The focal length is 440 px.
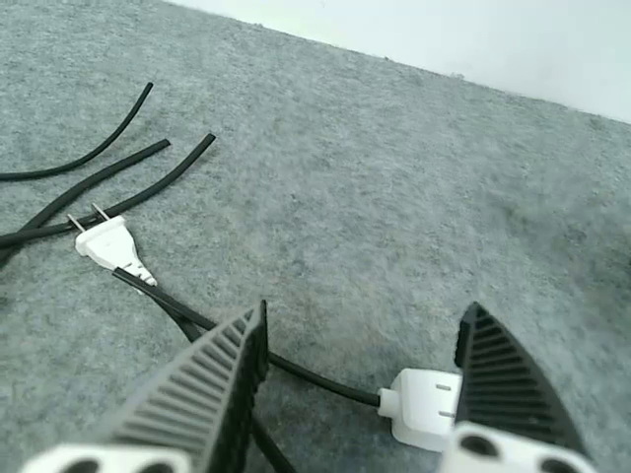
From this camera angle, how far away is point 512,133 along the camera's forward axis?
327 mm

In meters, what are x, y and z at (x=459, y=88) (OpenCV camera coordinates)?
(0.115, -0.118, 0.352)

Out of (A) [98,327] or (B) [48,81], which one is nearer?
(A) [98,327]

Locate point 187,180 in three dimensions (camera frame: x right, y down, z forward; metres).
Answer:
(-0.063, -0.029, 0.222)

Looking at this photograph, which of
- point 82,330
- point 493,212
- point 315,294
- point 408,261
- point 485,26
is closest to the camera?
point 82,330

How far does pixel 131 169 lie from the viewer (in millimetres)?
216

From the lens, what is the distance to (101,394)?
15.6cm

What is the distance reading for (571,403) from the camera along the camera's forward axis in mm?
206

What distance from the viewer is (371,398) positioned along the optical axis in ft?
0.575

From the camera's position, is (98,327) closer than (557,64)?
Yes

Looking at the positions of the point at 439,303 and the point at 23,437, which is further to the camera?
the point at 439,303

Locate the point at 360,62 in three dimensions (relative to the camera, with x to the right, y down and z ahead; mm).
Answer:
(35, -132, 336)

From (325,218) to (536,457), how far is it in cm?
16.4

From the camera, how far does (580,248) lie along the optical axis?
10.63 inches

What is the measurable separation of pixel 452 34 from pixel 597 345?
10.07 inches

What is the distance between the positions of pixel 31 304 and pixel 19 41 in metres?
0.167

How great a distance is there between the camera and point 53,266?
0.177 metres

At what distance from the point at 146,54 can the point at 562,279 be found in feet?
0.904

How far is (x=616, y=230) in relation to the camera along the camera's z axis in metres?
0.291

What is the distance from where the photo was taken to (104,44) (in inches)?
10.40

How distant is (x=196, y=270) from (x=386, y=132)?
160mm

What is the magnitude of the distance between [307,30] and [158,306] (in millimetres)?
274

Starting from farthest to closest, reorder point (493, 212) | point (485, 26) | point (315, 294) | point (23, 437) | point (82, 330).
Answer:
1. point (485, 26)
2. point (493, 212)
3. point (315, 294)
4. point (82, 330)
5. point (23, 437)
